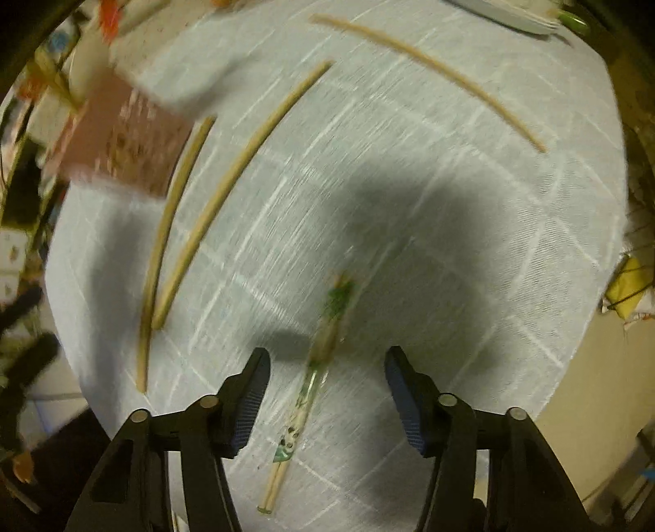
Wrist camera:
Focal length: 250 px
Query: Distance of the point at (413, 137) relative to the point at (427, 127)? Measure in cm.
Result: 1.4 cm
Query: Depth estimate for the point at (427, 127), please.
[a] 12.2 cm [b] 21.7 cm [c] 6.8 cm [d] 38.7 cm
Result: a
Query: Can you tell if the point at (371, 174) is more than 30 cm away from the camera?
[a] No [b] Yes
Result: a
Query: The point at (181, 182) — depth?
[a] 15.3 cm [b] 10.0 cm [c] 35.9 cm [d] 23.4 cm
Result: a
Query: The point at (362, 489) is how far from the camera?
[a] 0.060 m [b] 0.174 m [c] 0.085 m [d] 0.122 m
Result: d
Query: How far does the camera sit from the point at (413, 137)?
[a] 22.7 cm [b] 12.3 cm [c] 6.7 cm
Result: b
